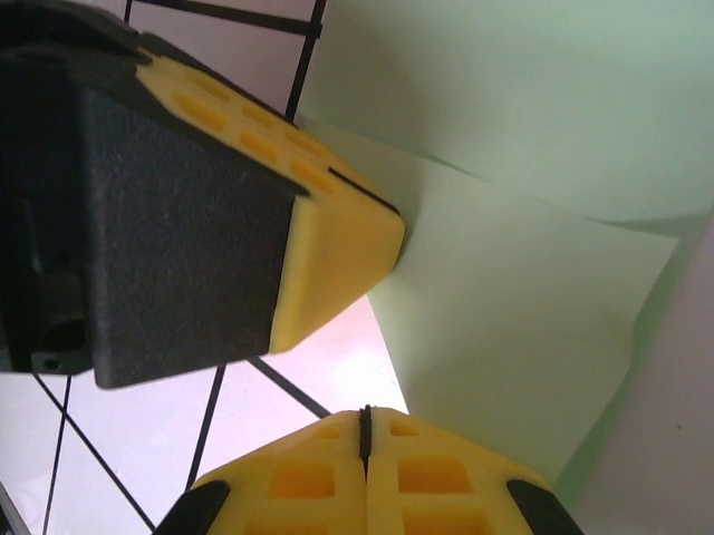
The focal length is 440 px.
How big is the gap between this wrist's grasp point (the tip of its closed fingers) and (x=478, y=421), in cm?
2.8

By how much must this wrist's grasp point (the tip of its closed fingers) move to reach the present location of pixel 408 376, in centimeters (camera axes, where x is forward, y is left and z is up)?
(1.9, -1.1, 0.8)

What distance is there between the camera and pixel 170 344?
0.082 metres

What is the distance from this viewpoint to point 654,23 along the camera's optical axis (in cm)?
7.9

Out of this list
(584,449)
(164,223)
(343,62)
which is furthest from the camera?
(343,62)

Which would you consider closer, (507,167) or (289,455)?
(289,455)

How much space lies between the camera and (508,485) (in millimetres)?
61

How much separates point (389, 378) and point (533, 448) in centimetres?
3.7

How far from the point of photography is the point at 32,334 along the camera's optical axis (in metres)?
0.086

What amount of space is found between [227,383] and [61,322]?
0.073m

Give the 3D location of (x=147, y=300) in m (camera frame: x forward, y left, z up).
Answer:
(0.076, 0.036, -0.005)

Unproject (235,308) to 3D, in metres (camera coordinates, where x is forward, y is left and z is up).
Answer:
(0.081, 0.022, -0.007)

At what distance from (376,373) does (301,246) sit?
0.053m

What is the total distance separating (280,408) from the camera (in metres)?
0.138

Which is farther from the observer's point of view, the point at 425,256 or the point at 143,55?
the point at 425,256

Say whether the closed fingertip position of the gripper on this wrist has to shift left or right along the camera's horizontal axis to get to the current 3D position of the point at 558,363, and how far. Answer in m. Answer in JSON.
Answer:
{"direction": "right", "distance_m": 0.040}

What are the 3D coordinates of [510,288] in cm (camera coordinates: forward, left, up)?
(9.7, -3.4, -0.3)

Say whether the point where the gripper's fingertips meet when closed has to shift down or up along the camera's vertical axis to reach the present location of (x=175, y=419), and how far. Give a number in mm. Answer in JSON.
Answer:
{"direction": "down", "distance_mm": 23}

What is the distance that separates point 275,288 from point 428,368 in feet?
0.156

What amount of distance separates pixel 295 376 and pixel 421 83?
89mm

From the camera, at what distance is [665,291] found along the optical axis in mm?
81

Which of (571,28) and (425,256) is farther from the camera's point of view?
(425,256)

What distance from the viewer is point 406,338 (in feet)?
0.367

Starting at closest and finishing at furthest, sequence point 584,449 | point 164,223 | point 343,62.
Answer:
point 164,223 < point 584,449 < point 343,62

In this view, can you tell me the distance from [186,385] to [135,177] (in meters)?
0.120

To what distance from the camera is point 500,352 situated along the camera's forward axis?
99 mm

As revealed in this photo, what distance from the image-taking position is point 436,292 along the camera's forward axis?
4.19 inches
